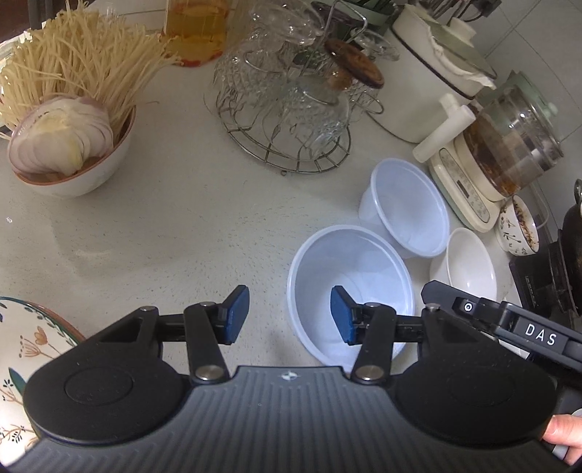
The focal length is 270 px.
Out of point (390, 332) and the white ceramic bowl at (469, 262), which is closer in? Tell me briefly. Point (390, 332) is in front.
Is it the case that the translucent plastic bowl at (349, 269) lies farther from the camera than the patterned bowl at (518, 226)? no
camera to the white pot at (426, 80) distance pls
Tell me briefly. It's 29.3 cm away.
